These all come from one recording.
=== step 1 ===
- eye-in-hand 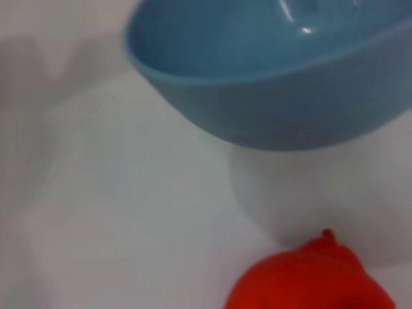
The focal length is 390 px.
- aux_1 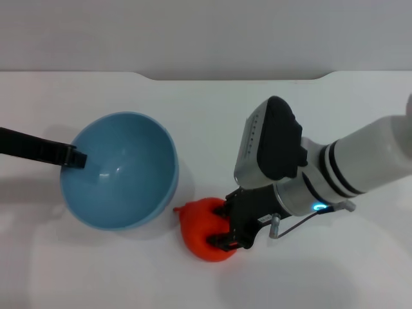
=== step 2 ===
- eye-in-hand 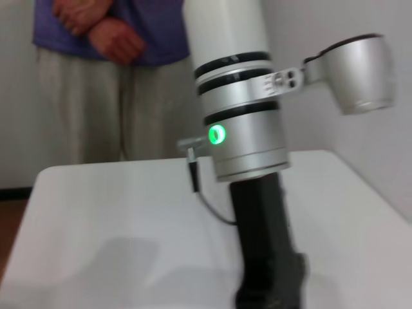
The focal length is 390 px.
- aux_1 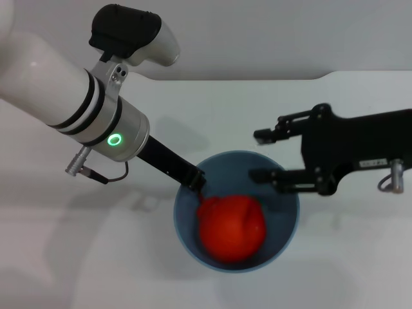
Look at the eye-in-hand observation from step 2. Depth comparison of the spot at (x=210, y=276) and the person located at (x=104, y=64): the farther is the person located at (x=104, y=64).
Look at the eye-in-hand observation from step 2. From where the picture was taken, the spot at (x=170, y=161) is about 738 millimeters away.
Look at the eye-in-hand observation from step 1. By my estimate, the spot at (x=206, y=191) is 244 millimeters from the camera.
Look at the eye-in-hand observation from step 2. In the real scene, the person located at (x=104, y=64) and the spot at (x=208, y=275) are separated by 606 millimeters, point to point.
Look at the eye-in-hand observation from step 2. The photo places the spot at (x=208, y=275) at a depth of 484 millimeters.
